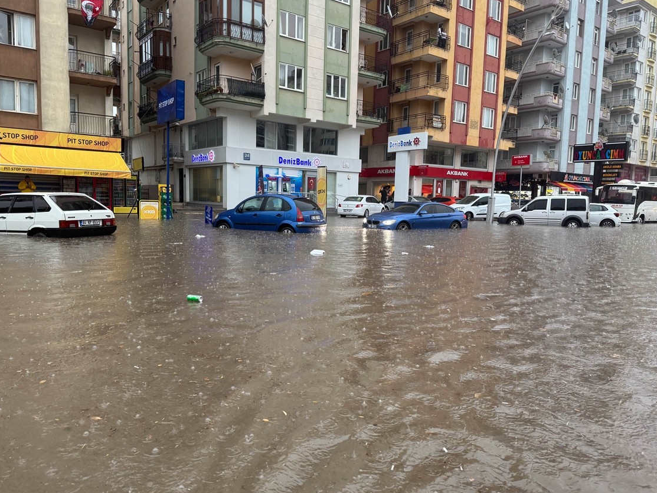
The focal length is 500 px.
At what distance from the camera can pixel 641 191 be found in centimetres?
3813

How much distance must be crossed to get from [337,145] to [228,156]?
9563mm

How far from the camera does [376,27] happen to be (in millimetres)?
39873

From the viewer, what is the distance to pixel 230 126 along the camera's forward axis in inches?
1312

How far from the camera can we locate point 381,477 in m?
2.95

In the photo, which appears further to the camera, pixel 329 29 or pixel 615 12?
pixel 615 12

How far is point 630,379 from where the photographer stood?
178 inches

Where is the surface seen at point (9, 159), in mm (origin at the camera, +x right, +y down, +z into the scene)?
(-14876, -4075, 23507)

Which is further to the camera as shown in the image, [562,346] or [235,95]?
[235,95]

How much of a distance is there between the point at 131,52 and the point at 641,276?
48101 millimetres

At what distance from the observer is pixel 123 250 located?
1290 centimetres

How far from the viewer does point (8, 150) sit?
23.7m

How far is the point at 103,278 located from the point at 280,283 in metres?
3.14

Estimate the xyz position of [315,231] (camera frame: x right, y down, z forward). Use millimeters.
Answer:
(-486, -579, 18831)

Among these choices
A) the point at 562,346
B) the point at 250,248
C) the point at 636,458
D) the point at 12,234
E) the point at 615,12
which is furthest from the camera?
the point at 615,12

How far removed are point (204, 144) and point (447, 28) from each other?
76.2 feet

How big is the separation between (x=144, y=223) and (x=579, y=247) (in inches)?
717

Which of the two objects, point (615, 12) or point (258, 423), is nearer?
point (258, 423)

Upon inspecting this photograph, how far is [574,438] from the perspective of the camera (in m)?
3.43

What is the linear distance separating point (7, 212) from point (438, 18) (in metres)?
37.3

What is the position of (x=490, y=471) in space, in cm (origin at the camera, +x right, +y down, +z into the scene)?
(98, 136, 303)

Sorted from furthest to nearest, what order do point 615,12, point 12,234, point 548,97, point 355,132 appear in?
point 615,12 > point 548,97 > point 355,132 > point 12,234

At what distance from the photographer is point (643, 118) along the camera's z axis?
6538cm
